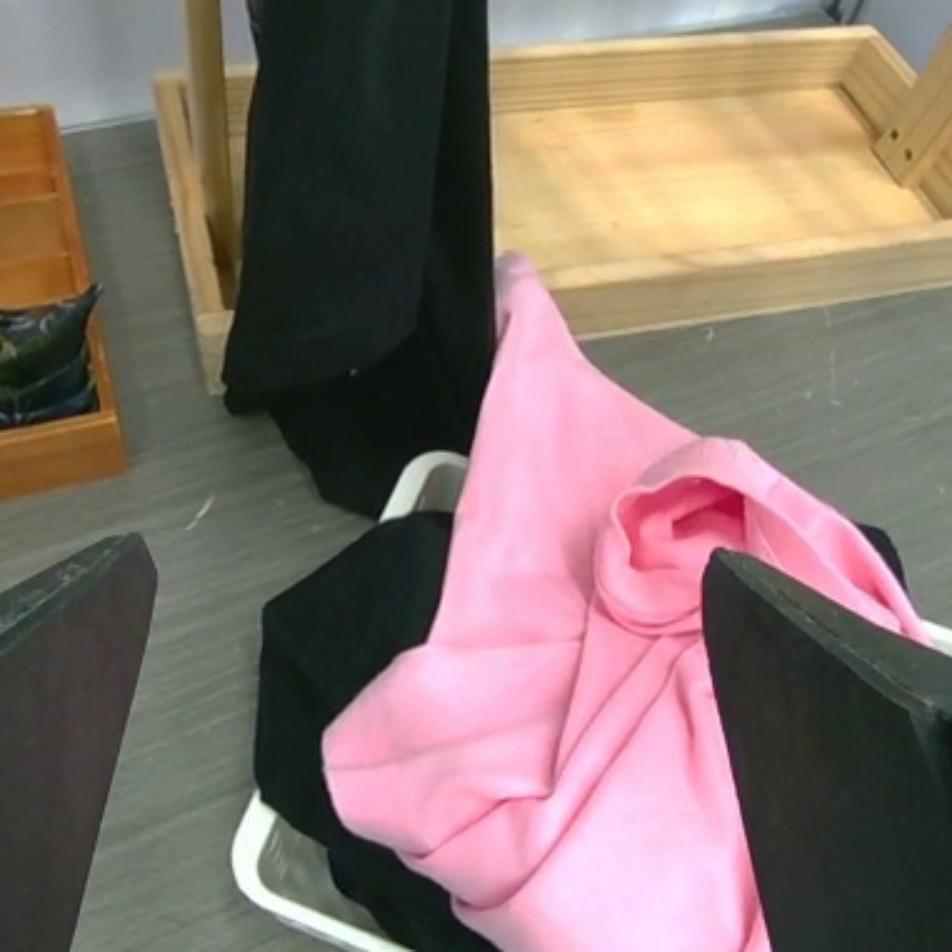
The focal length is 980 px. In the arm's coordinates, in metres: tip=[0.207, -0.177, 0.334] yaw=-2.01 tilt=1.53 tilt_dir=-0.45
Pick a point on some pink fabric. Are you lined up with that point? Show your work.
Pink fabric: pixel (535, 755)
Spot straight below the gripper: (365, 838)
Error right in the image ≈ 0.047 m
Error up in the image ≈ 0.024 m
Image right, in the arm's axes = (cos(yaw), sin(yaw)) = (cos(-2.01), sin(-2.01)) = (-0.425, -0.905)
Image up, in the arm's axes = (-sin(yaw), cos(yaw)) = (0.905, -0.425)
Move = error right × image right + error up × image up = 0.047 × (-0.425, -0.905) + 0.024 × (0.905, -0.425) = (0.002, -0.053) m
New position = tip + move = (0.207, -0.177) + (0.002, -0.053) = (0.209, -0.230) m
Distance to move = √(0.002² + (-0.053)²) = 0.053 m
Lined up (within 0.02 m)? 0.053 ≥ 0.02, so no
